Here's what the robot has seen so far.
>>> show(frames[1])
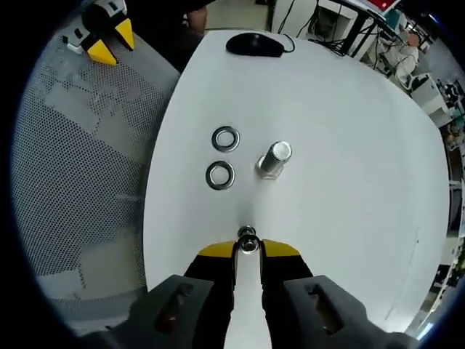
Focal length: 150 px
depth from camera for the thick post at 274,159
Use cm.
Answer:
12.3 cm
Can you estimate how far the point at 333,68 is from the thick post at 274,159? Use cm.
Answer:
29.4 cm
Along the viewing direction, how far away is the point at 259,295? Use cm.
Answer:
15.4 cm
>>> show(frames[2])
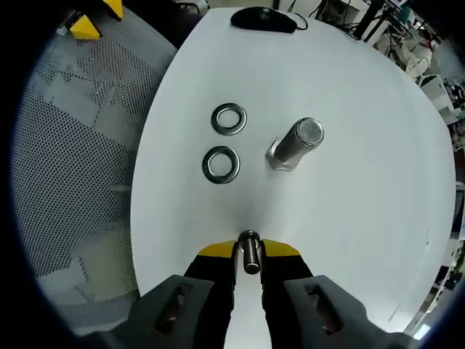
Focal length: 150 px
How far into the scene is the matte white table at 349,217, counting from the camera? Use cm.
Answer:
13.5 cm
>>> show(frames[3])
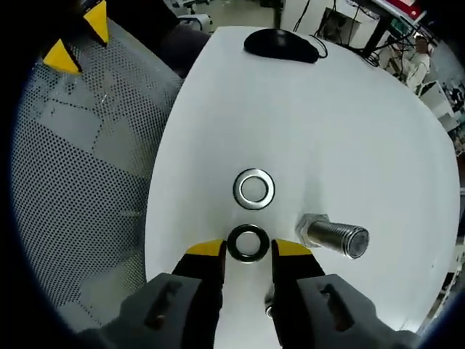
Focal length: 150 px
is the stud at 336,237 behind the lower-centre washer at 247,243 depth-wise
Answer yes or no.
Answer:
no
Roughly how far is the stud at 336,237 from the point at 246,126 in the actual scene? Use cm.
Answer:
12.3 cm
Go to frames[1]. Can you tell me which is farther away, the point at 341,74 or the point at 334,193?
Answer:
the point at 341,74
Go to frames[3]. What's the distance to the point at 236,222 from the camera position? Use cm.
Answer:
12.7 cm
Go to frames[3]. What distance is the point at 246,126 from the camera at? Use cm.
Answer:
14.6 cm
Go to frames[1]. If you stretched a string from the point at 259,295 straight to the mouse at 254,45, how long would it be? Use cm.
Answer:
39.8 cm
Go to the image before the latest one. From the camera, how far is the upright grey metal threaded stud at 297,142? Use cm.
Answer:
8.3 cm
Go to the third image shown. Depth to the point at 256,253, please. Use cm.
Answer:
12.0 cm
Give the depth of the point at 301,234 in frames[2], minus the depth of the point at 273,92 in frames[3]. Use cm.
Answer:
-2.1 cm
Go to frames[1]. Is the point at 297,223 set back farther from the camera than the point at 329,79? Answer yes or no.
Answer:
no
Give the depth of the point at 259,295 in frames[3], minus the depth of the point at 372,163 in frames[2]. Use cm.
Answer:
-3.1 cm
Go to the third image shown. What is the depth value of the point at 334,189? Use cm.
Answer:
13.0 cm
